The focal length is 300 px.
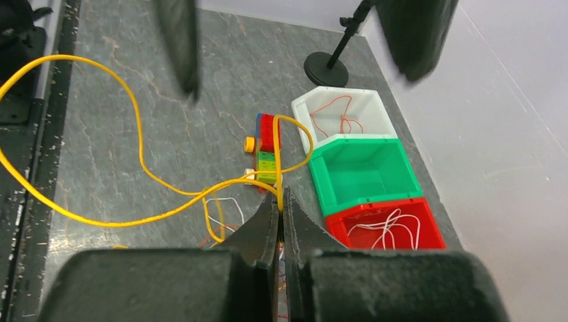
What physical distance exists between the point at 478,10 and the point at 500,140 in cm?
26.1

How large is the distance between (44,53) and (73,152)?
0.652 ft

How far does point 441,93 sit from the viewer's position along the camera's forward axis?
65.2cm

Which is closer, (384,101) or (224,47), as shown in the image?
(224,47)

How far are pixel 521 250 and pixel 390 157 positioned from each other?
0.272 m

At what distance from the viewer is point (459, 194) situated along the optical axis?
24.32 inches

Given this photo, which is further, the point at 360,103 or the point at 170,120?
the point at 360,103

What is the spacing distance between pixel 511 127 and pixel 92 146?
0.707 metres

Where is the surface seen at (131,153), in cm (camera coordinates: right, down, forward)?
(-24.0, -1.1, 46.3)

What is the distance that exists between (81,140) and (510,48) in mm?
739

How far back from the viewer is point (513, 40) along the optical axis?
0.520m

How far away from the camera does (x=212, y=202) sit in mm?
470

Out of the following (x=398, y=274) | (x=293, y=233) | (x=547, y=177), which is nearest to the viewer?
(x=398, y=274)

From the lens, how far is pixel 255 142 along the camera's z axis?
0.520 meters

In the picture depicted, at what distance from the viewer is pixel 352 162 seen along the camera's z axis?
597 mm

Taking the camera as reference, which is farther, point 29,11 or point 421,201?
point 421,201

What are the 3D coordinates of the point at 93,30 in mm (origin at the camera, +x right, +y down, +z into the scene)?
(-358, -245, 551)

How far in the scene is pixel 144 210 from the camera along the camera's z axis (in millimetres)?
429

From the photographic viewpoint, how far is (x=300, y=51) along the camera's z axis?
73.0 cm

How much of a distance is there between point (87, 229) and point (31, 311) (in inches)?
4.01

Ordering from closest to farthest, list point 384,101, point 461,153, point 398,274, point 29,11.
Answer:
point 398,274 → point 29,11 → point 461,153 → point 384,101

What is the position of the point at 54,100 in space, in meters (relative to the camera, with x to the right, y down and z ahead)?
(-0.366, -0.096, 0.467)

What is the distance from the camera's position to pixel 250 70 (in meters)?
0.641
